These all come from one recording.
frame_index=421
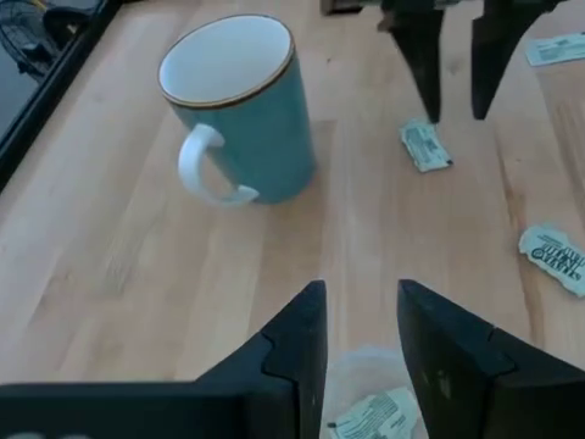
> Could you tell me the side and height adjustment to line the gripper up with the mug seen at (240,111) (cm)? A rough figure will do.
6 to the left, 4 up
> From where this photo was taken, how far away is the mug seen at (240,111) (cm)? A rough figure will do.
24
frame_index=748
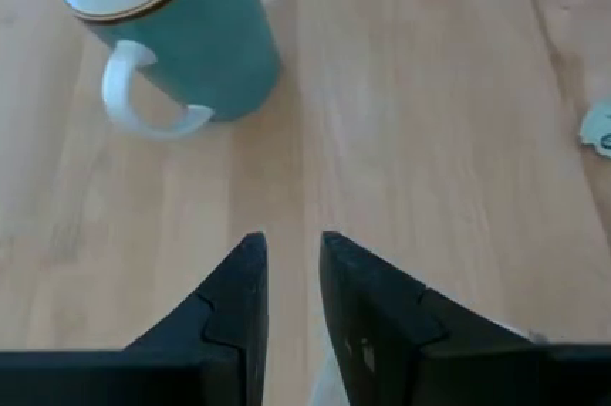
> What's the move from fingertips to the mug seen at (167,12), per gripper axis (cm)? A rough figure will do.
5 to the left, 5 up, 12 forward
